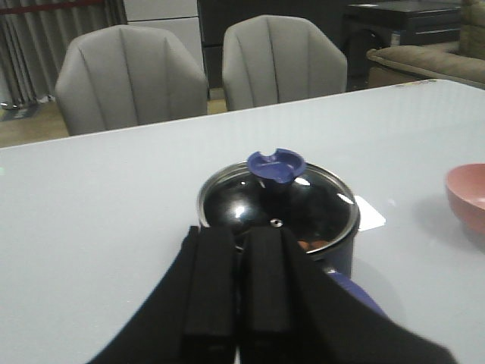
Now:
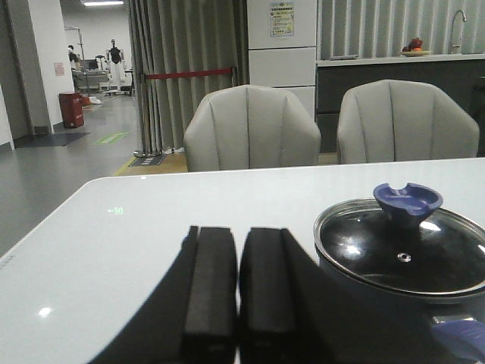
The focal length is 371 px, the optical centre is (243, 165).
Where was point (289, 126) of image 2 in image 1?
[173, 70]
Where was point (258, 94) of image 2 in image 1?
[134, 36]
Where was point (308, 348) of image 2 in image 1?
on the gripper
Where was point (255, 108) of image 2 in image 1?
[133, 52]
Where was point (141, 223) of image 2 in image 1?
[14, 208]
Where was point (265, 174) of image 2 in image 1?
[151, 130]
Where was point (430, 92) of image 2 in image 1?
[304, 28]
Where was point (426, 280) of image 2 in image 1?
hidden
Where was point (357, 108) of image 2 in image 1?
[239, 47]
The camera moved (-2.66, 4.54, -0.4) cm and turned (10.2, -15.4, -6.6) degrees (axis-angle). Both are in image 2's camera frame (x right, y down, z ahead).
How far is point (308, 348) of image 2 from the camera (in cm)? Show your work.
In image 1: it moves with the camera, so can't triangulate
Estimated depth ~ 7.6 cm
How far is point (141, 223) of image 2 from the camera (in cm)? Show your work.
In image 1: (14, 208)
Lens distortion: small
With the camera's turn undone = (14, 208) rotated by (-10.2, 15.4, 6.6) degrees = (124, 249)
Shift in y = 249 - 223 = 26 px
Pixels from centre = 249 - 165 = 84 px
Depth = (focal length * move down - pixels from centre * move ahead) / shift = (371 * 4.54 - 84 * (-0.4)) / 26 = (1684.34 - (-33.6)) / 26 = 1717.94 / 26 = 66.1 cm
